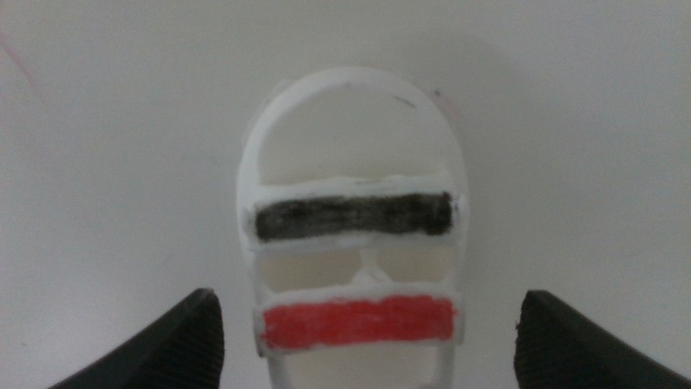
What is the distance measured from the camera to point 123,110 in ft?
0.433

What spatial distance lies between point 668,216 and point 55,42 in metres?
0.176

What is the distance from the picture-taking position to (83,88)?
0.130m

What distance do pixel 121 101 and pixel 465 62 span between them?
3.62 inches

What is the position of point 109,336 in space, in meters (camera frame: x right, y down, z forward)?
(-0.071, 0.043, 0.152)

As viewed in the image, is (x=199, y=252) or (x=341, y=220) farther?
(x=199, y=252)

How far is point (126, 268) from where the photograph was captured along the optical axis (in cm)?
14.5

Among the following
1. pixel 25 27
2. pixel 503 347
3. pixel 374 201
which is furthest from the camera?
pixel 503 347

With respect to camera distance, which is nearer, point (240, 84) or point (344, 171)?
point (344, 171)

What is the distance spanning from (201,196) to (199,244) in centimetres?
1.5

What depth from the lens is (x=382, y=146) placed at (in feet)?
0.354

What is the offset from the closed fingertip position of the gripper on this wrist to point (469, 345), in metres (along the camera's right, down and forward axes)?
(0.033, 0.014, 0.034)

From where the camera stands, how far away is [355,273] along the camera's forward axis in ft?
0.329

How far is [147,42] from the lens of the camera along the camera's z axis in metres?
0.127

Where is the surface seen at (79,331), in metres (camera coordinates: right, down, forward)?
(-0.080, 0.041, 0.151)

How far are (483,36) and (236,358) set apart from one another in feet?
0.391

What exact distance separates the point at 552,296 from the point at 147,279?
11.2cm

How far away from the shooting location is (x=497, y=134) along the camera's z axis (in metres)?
0.133

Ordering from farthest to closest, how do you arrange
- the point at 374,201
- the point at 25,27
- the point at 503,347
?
the point at 503,347, the point at 25,27, the point at 374,201

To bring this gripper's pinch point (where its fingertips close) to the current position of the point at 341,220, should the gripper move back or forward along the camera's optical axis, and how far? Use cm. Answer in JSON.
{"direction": "back", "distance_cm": 2.1}

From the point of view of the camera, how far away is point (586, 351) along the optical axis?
3.55 inches

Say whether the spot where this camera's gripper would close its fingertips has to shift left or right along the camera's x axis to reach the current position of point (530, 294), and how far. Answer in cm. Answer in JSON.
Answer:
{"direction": "right", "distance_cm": 3.8}

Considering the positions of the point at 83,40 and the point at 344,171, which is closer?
the point at 344,171

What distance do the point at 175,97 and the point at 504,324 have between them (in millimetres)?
117

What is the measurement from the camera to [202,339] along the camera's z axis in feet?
0.333

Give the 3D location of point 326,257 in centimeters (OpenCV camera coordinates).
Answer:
(-0.2, 1.3, 10.2)

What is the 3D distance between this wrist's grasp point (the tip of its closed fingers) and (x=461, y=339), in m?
0.040
